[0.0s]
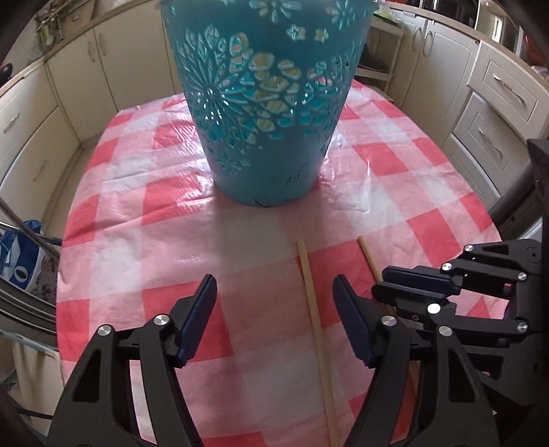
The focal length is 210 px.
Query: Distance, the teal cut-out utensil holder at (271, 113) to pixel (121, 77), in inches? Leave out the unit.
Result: 47.3
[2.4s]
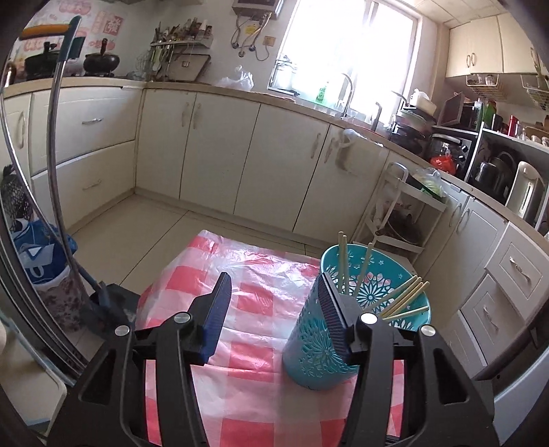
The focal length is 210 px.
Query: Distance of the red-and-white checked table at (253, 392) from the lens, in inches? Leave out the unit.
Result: 7.3
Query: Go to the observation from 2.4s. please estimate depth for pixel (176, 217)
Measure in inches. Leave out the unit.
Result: 46.8
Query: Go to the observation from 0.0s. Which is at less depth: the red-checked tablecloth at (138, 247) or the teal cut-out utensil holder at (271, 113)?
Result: teal cut-out utensil holder
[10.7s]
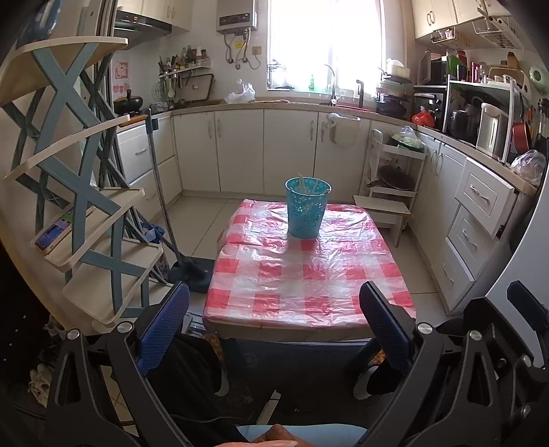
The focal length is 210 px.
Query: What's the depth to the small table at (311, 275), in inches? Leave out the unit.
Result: 20.7
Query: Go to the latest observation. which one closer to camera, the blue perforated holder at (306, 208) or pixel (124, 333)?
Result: pixel (124, 333)
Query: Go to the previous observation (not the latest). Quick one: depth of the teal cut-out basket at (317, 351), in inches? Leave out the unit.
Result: 6.8
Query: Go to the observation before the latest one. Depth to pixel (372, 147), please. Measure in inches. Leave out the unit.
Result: 34.6
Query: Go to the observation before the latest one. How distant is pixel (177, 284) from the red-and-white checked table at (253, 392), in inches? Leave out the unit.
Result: 7.4
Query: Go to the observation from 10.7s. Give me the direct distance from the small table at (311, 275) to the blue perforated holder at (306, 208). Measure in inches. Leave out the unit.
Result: 7.3
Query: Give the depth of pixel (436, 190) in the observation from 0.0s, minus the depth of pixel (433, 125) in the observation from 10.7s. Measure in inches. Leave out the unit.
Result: -34.4
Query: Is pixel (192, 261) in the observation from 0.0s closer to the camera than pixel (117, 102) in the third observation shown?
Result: yes
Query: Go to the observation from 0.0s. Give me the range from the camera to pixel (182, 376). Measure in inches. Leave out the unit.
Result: 3.9
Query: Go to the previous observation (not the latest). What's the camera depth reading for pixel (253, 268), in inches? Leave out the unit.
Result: 14.9
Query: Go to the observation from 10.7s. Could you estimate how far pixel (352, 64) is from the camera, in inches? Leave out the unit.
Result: 57.4
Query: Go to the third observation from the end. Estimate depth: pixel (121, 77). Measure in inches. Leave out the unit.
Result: 26.6
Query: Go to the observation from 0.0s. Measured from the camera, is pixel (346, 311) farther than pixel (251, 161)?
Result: no
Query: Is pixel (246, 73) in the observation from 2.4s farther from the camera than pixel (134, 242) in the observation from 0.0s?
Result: yes
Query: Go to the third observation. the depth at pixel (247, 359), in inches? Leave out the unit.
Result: 27.1
